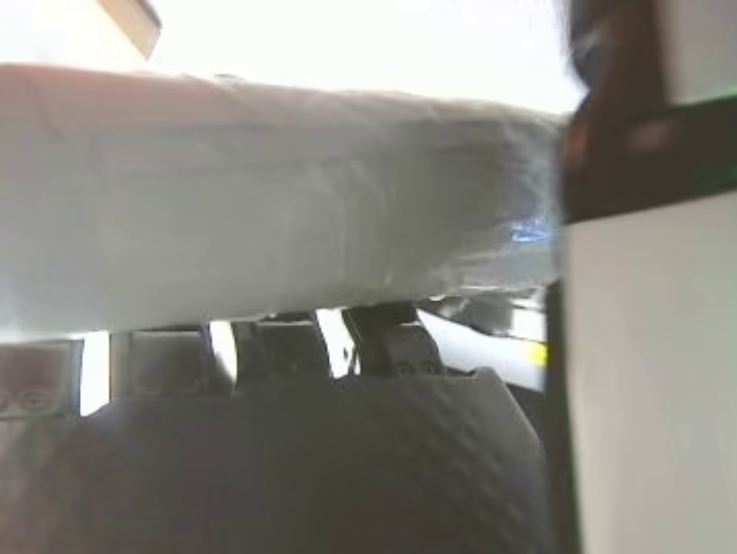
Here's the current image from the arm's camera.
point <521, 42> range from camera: 7.4in.
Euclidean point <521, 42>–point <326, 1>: 2.3in.
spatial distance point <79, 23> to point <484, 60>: 5.3in.
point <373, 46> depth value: 8.3in.
